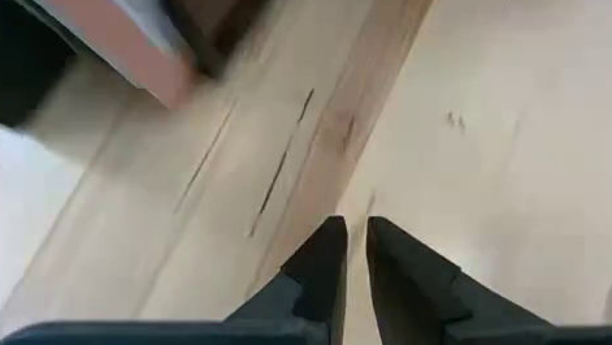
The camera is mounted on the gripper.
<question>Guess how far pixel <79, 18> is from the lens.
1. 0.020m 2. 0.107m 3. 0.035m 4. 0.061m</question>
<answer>2.</answer>
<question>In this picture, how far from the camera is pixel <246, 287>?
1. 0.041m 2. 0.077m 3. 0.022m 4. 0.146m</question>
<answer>4.</answer>
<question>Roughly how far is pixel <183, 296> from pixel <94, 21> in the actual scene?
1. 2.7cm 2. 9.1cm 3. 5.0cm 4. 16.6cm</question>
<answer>2.</answer>
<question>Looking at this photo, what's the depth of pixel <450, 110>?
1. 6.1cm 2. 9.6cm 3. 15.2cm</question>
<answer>3.</answer>
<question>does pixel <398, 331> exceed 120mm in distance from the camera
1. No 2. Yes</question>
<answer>1.</answer>
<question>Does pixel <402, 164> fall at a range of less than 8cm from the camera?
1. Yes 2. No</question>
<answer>2.</answer>
